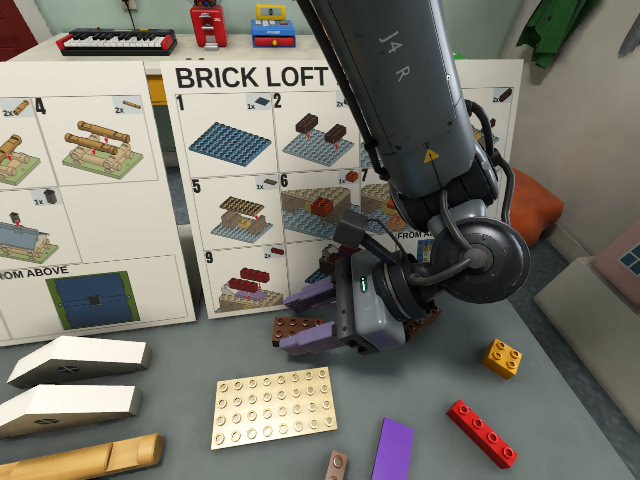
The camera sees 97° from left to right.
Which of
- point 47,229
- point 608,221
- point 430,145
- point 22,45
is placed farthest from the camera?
point 22,45

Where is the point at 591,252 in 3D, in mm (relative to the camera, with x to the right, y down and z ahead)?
(1335, 61, 1389)

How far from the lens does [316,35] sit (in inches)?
6.63

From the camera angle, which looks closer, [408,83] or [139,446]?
[408,83]

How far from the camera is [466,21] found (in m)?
1.63

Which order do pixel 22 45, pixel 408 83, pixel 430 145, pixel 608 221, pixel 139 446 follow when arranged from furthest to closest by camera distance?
pixel 22 45, pixel 608 221, pixel 139 446, pixel 430 145, pixel 408 83

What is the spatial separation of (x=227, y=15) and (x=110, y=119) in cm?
154.6

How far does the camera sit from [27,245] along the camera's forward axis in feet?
1.03

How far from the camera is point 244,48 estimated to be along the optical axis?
1.30 metres

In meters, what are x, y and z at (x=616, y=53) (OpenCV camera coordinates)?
(1.276, -0.803, 1.215)

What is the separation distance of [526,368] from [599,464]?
0.322 feet

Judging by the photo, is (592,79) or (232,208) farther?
(592,79)

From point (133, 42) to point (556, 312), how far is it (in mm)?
2091

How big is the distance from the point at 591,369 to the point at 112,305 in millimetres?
1570

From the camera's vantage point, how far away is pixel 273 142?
12.84 inches

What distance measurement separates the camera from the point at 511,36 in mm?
1711

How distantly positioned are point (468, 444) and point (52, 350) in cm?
43.9

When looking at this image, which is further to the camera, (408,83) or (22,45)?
(22,45)

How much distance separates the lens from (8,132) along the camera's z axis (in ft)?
0.93

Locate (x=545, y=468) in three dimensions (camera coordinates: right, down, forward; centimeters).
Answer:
(22.7, 23.0, 28.5)

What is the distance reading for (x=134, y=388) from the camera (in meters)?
0.30

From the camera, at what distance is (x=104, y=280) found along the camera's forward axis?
338 millimetres

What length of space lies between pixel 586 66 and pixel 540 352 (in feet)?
5.49
